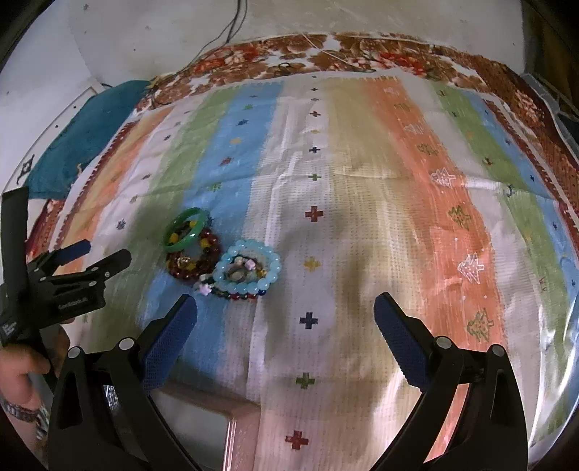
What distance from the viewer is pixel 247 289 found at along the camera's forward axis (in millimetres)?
208

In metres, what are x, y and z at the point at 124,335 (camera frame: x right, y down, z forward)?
(-0.206, 0.123, 0.202)

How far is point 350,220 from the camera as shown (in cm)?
23.5

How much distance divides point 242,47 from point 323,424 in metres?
1.011

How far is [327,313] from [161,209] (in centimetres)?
28.6

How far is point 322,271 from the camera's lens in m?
0.215

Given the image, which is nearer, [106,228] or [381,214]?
[381,214]

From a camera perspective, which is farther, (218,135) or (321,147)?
(218,135)

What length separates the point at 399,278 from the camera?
196mm

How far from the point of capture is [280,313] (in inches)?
7.90

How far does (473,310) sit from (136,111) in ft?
3.517

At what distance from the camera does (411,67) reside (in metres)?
0.440

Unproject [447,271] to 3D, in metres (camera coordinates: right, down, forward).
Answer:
(0.167, 0.036, 0.191)

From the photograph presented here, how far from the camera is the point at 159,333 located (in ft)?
0.235

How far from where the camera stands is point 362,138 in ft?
1.005

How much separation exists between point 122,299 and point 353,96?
547mm

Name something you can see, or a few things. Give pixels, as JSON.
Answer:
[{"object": "green bangle", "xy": [186, 230]}, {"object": "light blue beaded bracelet", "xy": [250, 272]}]

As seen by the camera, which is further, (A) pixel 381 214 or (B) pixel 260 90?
(B) pixel 260 90
